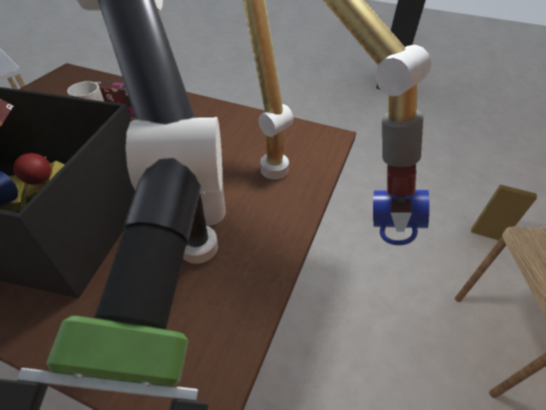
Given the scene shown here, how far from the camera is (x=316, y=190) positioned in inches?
33.67

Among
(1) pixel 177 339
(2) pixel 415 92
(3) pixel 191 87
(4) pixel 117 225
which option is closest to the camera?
(1) pixel 177 339

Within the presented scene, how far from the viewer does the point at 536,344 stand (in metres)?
1.43

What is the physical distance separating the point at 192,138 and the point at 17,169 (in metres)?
0.59

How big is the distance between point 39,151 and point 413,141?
812mm

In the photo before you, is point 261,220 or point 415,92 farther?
point 261,220

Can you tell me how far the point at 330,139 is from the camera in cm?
99.7

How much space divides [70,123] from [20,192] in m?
0.19

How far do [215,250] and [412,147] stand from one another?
0.41 meters

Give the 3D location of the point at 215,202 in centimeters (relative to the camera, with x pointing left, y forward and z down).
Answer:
(11.8, 73.2, -0.4)

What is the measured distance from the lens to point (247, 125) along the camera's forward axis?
3.403 feet

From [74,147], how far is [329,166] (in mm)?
602

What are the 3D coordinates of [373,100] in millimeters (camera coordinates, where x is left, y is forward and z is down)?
(-760, 2707, -793)

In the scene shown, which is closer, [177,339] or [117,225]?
[177,339]

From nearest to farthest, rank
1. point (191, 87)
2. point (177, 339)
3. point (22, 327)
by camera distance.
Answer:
point (177, 339), point (22, 327), point (191, 87)

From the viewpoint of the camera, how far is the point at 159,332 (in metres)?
0.20

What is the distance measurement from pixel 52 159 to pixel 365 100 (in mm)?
2330

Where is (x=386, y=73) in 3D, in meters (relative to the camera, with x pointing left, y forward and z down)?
(-0.157, 0.495, -0.183)

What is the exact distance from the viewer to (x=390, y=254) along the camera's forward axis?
1714 mm

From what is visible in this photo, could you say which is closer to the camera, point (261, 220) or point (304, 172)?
point (261, 220)

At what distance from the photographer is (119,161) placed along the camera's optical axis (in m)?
0.70

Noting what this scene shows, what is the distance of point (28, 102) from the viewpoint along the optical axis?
28.74 inches

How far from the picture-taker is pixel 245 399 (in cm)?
53.9
